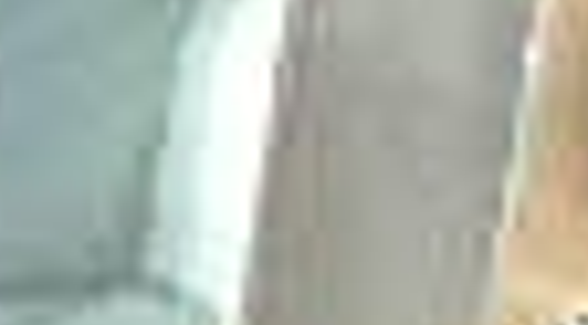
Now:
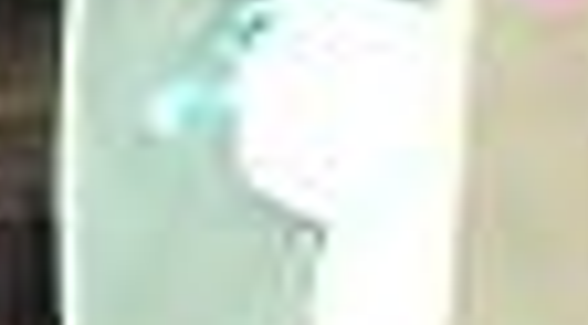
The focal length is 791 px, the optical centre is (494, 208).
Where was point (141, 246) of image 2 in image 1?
out of view
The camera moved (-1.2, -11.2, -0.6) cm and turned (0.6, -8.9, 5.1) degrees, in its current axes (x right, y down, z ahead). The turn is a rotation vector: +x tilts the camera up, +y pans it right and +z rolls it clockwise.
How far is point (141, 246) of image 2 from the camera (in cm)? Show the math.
Same point in image 1: out of view, so can't triangulate
Depth by eye ≈ 37.1 cm
